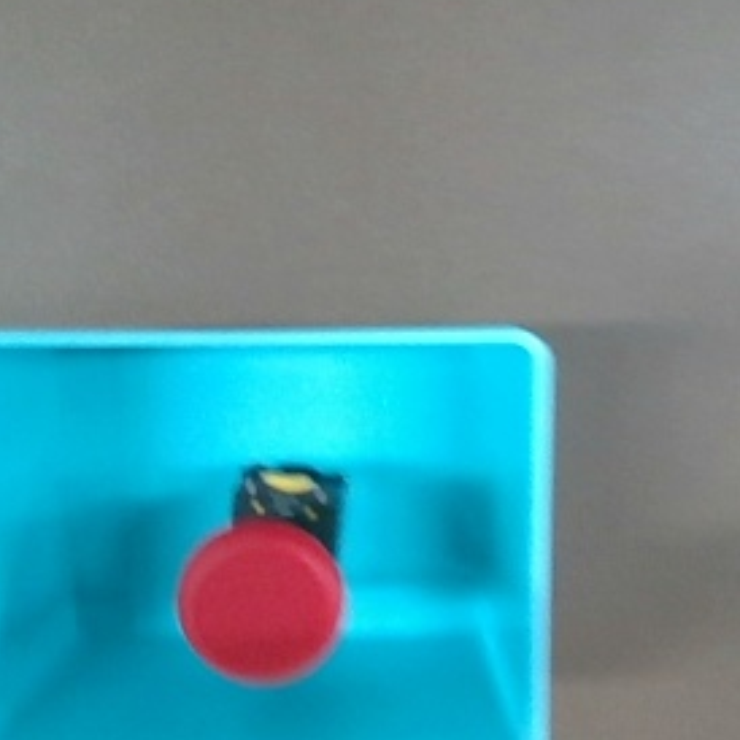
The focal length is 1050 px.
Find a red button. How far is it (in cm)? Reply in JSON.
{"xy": [263, 587], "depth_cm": 23.4}
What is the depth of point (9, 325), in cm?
30.0
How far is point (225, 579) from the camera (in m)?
0.233
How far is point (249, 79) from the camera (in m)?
0.291
